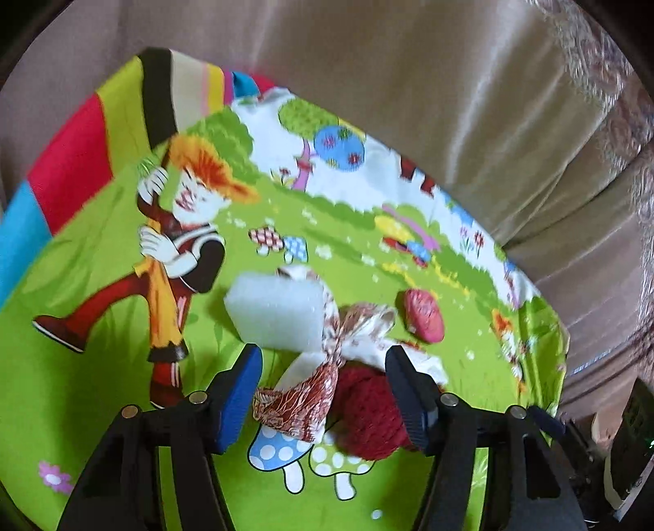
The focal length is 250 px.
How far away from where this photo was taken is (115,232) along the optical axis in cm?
13.6

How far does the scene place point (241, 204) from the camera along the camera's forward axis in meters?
0.255

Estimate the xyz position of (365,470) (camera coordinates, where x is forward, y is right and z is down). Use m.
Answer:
(0.157, 0.034, 0.150)

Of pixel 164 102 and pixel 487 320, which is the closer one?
pixel 164 102

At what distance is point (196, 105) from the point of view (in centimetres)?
19.7

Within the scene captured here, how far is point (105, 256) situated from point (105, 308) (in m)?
0.037

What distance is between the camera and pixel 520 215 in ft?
1.486

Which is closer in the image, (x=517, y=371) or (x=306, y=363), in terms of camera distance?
(x=306, y=363)

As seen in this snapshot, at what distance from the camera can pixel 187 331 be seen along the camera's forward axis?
158 mm

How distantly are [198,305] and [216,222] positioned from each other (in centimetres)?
9.2

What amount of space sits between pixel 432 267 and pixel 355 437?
0.324 m

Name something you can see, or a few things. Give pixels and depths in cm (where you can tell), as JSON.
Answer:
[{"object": "white sponge block", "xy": [278, 313], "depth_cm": 14.7}, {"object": "beige curtain", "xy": [409, 102], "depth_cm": 32.1}, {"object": "brown-and-white patterned cloth", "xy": [323, 380], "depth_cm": 16.1}, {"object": "dark red fluffy cloth", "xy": [368, 417], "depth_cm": 14.8}, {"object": "cartoon tablecloth", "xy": [102, 327]}]

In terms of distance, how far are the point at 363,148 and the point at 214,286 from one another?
373 millimetres

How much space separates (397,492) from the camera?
154mm

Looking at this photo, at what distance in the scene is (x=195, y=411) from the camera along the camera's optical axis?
0.065 metres

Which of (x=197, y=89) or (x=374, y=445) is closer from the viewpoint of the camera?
(x=374, y=445)

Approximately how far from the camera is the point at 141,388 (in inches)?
4.68

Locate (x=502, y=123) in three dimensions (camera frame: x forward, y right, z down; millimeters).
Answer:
(290, 318, -279)
